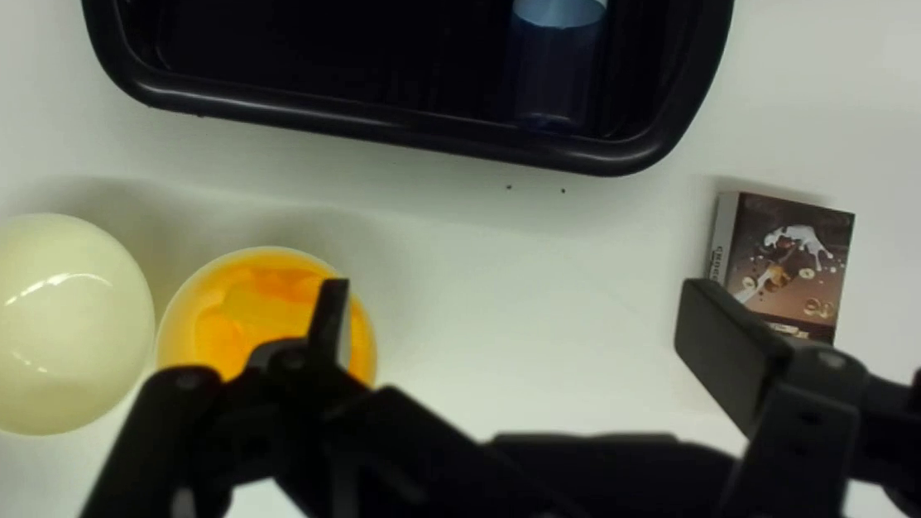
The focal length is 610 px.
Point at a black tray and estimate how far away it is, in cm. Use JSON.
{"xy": [357, 121], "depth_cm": 23.0}
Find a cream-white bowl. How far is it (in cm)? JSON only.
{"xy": [40, 327], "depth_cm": 24.4}
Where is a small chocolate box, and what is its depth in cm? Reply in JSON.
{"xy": [792, 262], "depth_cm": 24.9}
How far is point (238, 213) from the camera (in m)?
0.265
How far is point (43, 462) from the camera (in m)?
0.263
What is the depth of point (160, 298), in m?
0.264
